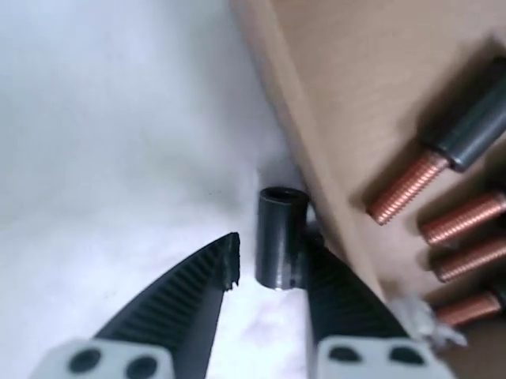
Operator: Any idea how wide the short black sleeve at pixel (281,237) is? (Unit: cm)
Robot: 1.6 centimetres
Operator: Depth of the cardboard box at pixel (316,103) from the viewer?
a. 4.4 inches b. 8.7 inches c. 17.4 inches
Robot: a
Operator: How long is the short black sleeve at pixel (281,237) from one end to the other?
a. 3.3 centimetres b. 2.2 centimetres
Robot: a
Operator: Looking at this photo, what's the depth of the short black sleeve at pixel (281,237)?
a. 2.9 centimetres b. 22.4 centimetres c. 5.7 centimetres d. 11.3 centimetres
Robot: d
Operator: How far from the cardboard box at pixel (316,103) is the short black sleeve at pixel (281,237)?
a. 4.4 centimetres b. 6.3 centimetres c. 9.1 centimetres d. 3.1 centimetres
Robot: a
